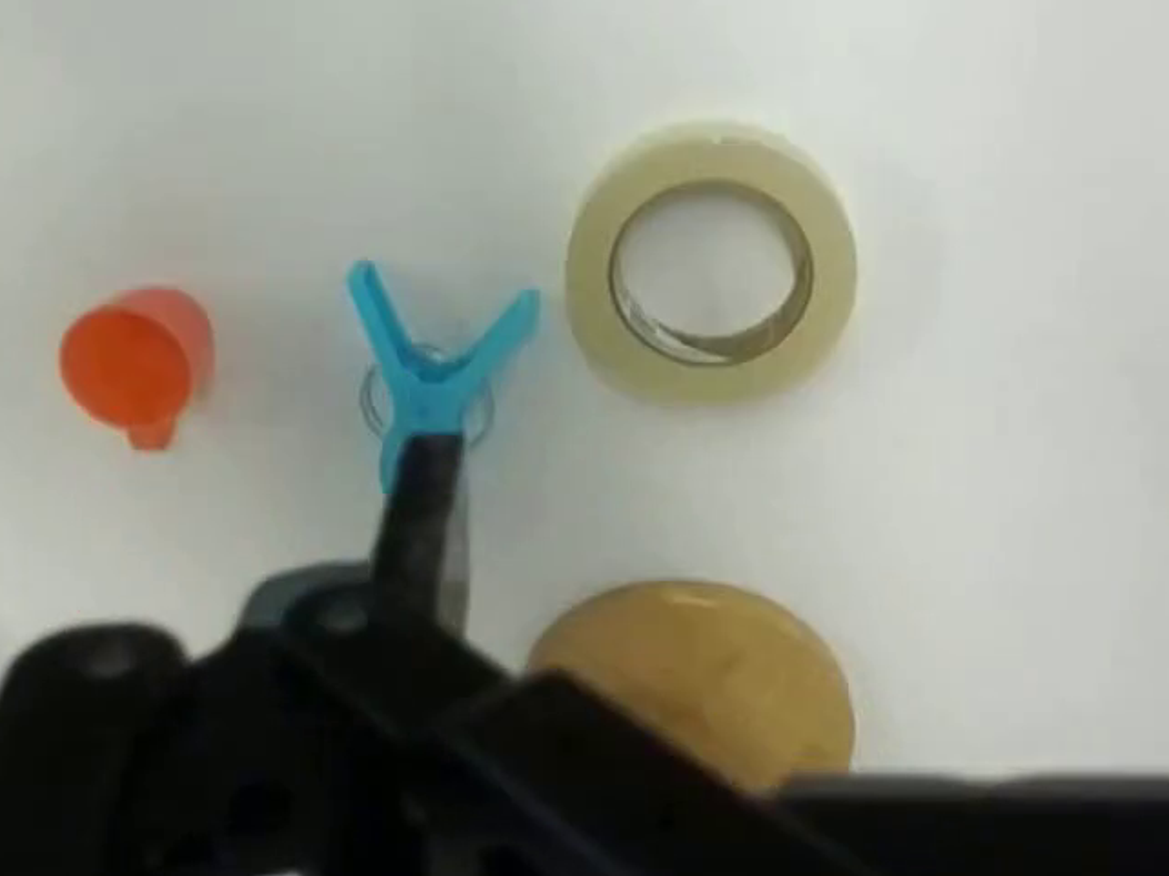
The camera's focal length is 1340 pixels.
Question: If this photo were rotated 90 degrees counterclockwise, would the orange-red cup end up nearer the bottom or top?
Answer: Bottom

Question: Turn the picture a full 360 degrees. Is the orange-red cup now to the left or right of the blue clamp?
Answer: Left

